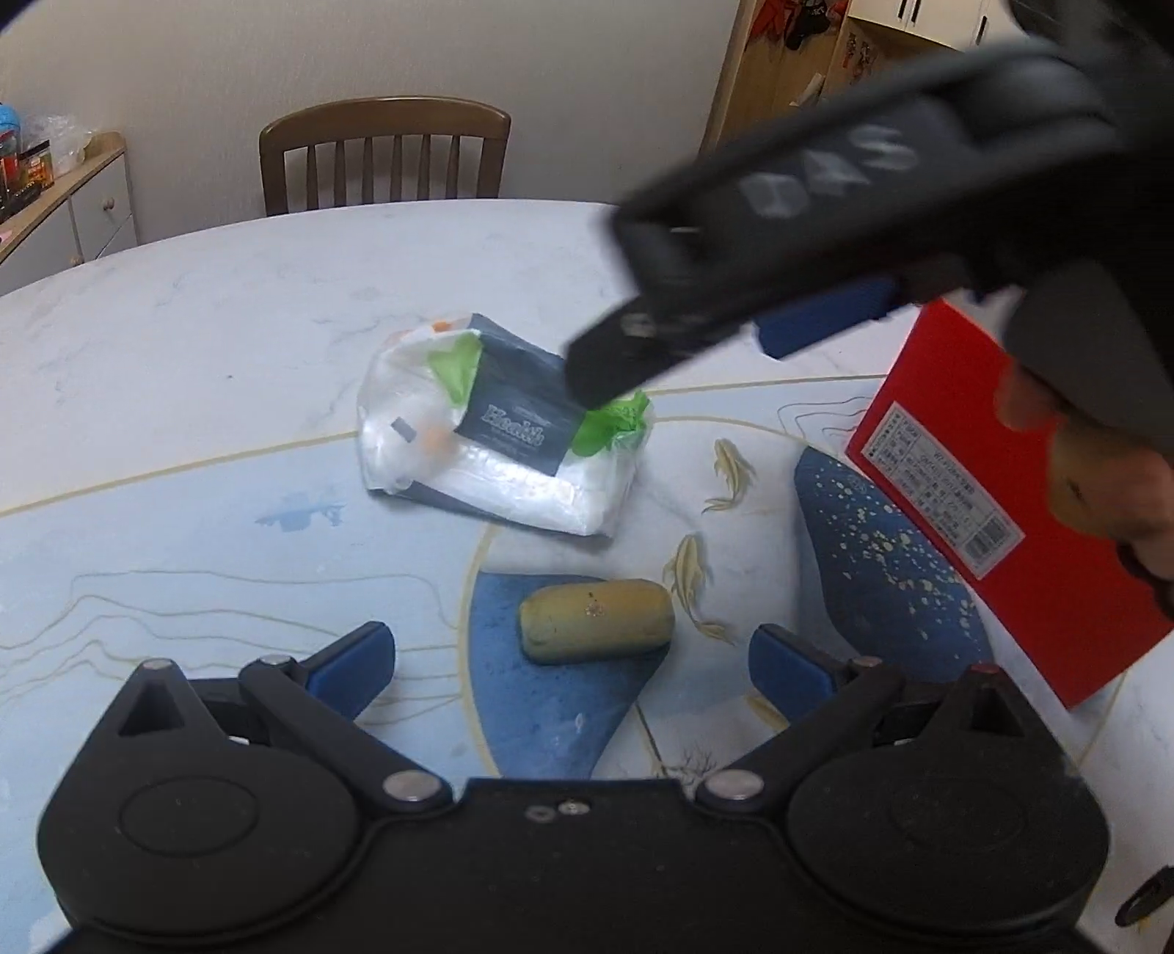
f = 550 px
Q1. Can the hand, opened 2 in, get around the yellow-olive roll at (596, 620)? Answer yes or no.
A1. yes

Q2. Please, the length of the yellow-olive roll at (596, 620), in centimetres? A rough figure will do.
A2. 5

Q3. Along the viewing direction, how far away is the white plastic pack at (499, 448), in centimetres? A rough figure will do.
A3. 20

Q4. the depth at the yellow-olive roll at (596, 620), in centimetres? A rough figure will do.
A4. 17

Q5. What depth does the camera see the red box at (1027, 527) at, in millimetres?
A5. 197

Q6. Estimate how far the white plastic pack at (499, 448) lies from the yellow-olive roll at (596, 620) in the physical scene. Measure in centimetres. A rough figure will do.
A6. 8

